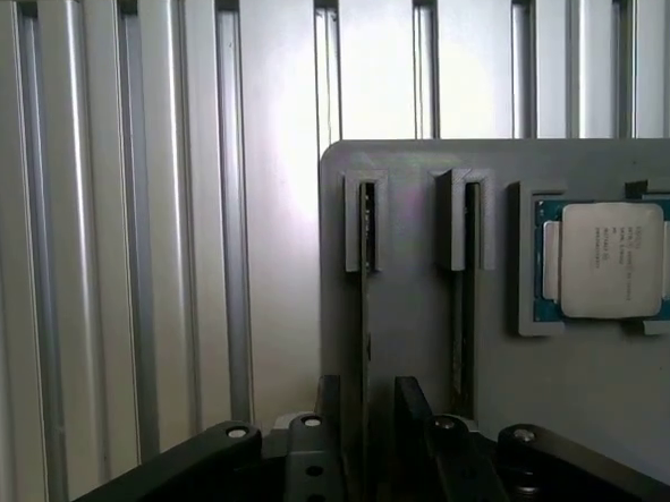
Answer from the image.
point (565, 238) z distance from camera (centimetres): 16
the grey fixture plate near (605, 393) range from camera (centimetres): 18
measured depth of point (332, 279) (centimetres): 18
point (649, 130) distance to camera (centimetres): 18
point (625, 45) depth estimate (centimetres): 18
